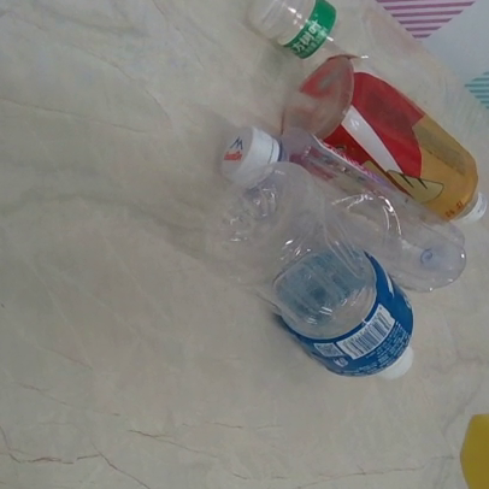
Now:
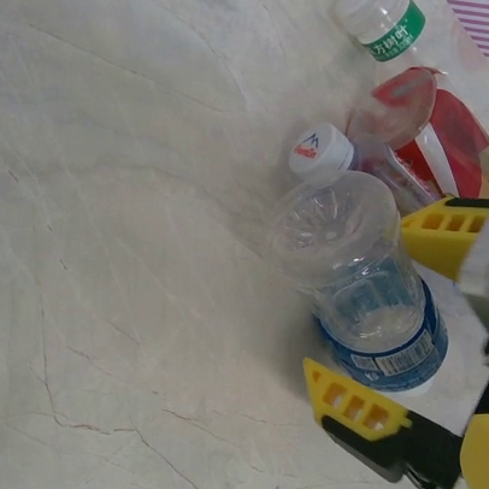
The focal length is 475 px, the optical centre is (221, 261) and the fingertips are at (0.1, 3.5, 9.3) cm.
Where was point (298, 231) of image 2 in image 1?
[233, 231]
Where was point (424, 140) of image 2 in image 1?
[351, 123]
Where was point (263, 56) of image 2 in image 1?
[181, 73]
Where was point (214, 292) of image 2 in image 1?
[165, 305]
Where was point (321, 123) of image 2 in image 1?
[247, 126]
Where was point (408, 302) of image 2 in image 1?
[354, 279]
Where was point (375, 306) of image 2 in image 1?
[321, 289]
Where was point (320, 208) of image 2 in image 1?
[251, 205]
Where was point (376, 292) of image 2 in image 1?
[317, 274]
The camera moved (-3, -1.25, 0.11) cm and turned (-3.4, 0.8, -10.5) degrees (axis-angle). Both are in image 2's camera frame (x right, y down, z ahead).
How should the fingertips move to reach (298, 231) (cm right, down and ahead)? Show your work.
In image 1: (233, 231)
Lens distortion: small
Without the rotation = (233, 231) rotated by (3.4, -0.8, 10.5) degrees = (234, 205)
Parallax in x = 234 - 298 = -64 px
Pixels from centre = 234 - 221 = 13 px
Depth = (focal length × move right - pixels from centre × move ahead) / parallax = (475 × (-3) - 13 × 0.11) / (-64) = (-1425 - 1.43) / (-64) = -1426.43 / (-64) = 22.3 cm
Right of the camera = (x - centre x) × depth / focal length = (298 - 221) × 22.3 / 475 = 3.6 cm
Down from the camera = (y - centre y) × depth / focal length = (231 - 261) × 22.3 / 475 = -1.4 cm
Offset = (right, down, depth) - fingertips = (3.6, -1.4, 22.3) - (0.1, 3.5, 9.3) = (3.5, -4.9, 13.0) cm
Between the fingers? no
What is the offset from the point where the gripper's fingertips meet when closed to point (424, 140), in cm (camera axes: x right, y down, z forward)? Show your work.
In image 1: (351, 123)
Lens distortion: small
Without the rotation = (351, 123) rotated by (3.4, -0.8, 10.5) degrees = (372, 119)
Parallax in x = 372 - 424 = -52 px
Pixels from centre = 372 - 221 = 151 px
Depth = (focal length × move right - pixels from centre × move ahead) / parallax = (475 × (-3) - 151 × 0.11) / (-52) = (-1425 - 16.61) / (-52) = -1441.61 / (-52) = 27.7 cm
Right of the camera = (x - centre x) × depth / focal length = (424 - 221) × 27.7 / 475 = 11.8 cm
Down from the camera = (y - centre y) × depth / focal length = (140 - 261) × 27.7 / 475 = -7.1 cm
Offset = (right, down, depth) - fingertips = (11.8, -7.1, 27.7) - (0.1, 3.5, 9.3) = (11.7, -10.6, 18.4) cm
Between the fingers? no
